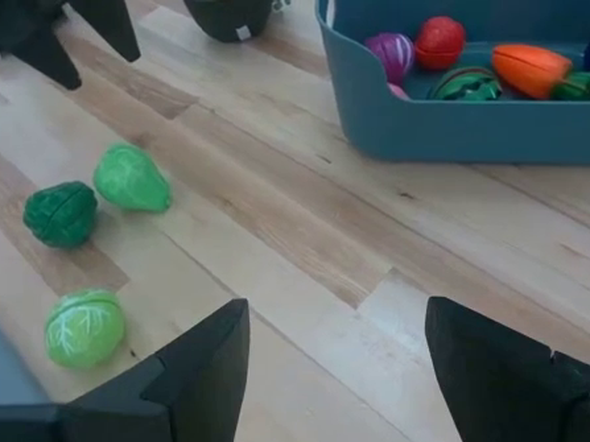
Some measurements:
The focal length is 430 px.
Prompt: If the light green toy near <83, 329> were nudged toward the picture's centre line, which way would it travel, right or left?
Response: right

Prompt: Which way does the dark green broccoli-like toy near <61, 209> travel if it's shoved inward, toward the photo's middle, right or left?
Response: right

